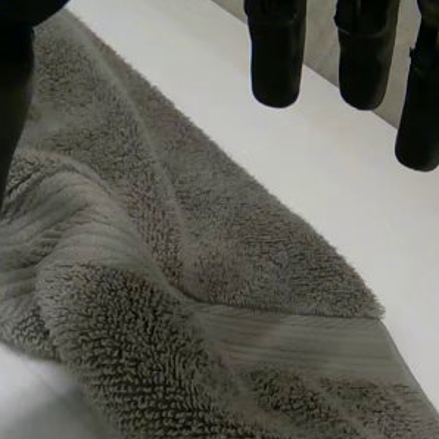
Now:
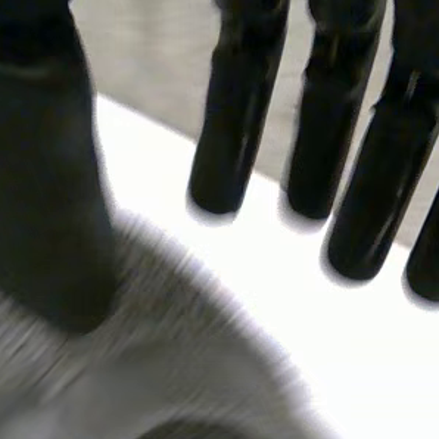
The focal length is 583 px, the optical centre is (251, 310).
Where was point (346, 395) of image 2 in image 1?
out of view
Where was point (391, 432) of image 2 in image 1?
out of view
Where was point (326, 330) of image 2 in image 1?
out of view
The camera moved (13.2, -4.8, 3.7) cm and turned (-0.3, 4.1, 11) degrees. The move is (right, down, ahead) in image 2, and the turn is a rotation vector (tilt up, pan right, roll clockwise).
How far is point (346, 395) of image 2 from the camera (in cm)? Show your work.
Same point in image 1: out of view, so can't triangulate
Estimated depth ≈ 34.0 cm
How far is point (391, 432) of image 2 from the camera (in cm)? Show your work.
Same point in image 1: out of view, so can't triangulate
Estimated depth ≈ 32.6 cm
